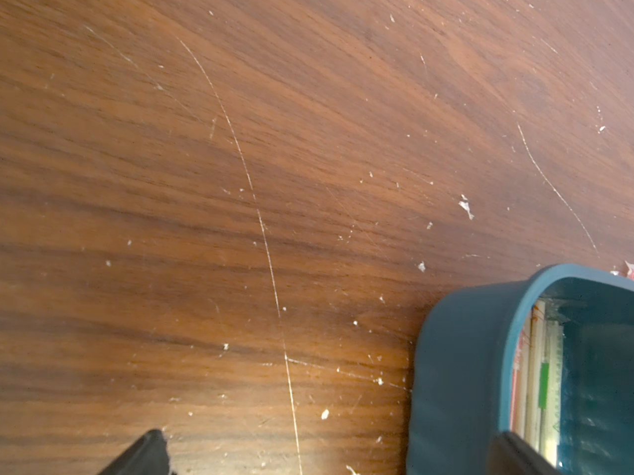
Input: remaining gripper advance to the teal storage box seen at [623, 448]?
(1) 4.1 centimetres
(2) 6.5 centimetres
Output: 2
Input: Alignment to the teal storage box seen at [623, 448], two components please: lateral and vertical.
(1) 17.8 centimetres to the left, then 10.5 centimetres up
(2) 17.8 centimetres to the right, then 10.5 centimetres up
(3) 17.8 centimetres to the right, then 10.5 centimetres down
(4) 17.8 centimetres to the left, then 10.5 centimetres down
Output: 3
